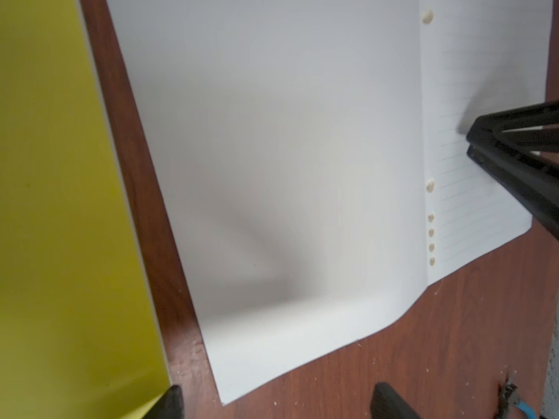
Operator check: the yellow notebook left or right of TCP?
left
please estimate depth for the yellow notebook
8.8 cm
